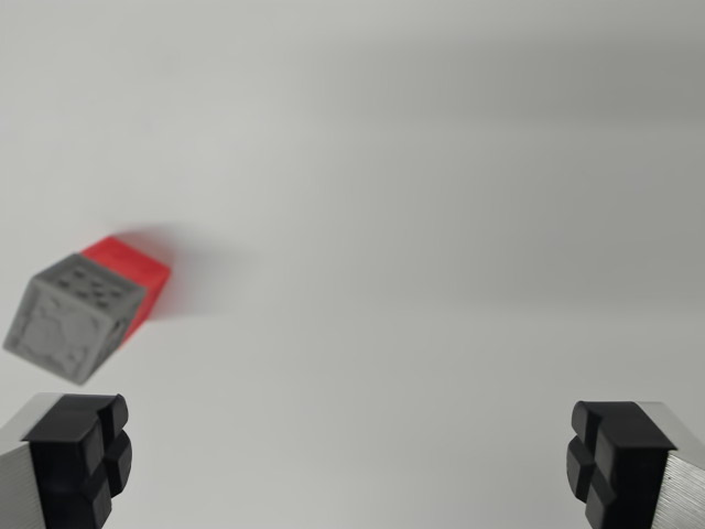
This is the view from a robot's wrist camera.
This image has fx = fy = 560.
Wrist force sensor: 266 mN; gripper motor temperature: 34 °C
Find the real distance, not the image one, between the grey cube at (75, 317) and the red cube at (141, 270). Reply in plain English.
That's roughly 8.3 centimetres.

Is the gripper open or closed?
It's open

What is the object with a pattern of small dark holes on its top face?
A grey cube

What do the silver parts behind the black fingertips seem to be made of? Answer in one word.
Metal

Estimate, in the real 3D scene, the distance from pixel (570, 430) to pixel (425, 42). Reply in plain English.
Estimated: 33.6 centimetres.

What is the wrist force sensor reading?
266 mN

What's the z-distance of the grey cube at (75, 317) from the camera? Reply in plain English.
The depth is 34.4 centimetres.

